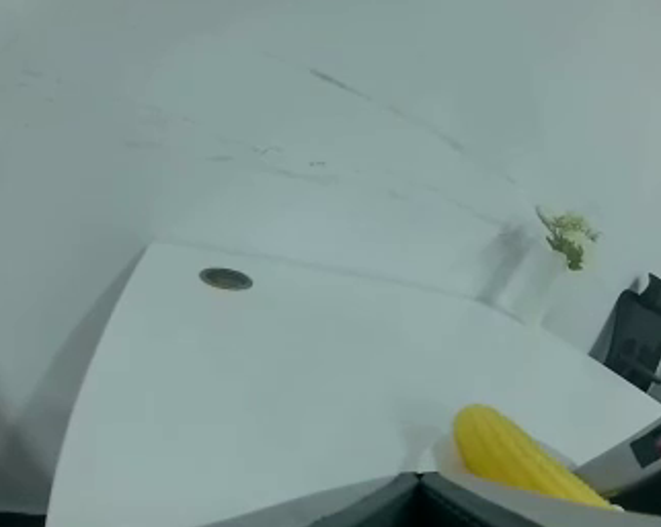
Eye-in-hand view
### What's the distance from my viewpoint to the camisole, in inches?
Camisole not found

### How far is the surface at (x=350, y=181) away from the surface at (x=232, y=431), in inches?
18.7 inches

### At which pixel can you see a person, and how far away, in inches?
No person visible

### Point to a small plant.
(x=567, y=236)

